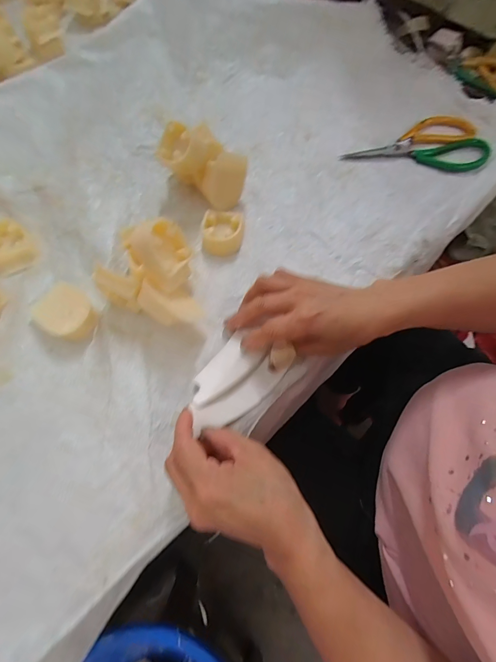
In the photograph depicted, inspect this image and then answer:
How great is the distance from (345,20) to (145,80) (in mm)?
322

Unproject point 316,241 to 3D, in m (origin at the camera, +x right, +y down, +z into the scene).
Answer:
(0.081, -0.107, 0.387)

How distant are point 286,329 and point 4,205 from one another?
376 mm

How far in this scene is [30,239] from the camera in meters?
0.376

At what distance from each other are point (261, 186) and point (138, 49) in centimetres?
32.2

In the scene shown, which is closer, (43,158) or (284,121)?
(43,158)

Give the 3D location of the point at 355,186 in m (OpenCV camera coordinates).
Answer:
(0.140, -0.188, 0.422)

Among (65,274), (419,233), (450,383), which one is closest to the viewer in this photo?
(450,383)

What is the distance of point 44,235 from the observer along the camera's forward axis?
378mm

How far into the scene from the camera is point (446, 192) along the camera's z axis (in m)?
0.415

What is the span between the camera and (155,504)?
0.895ft

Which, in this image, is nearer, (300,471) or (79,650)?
(79,650)

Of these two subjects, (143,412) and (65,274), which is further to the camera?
(65,274)

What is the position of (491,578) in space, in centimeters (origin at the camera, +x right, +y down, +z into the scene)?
(12.0, 12.2, 16.0)

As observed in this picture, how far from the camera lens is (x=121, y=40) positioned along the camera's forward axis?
0.509 meters

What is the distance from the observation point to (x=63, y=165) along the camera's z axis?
1.344ft

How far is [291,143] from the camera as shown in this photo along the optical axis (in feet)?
1.494

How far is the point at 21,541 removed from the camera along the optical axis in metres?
0.265

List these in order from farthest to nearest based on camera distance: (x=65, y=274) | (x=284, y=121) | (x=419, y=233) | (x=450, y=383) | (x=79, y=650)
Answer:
(x=284, y=121)
(x=419, y=233)
(x=65, y=274)
(x=450, y=383)
(x=79, y=650)

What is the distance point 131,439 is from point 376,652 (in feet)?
0.751

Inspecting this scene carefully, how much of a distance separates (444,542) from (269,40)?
0.659 m

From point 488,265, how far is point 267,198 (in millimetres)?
253

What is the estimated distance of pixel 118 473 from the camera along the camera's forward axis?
0.919ft
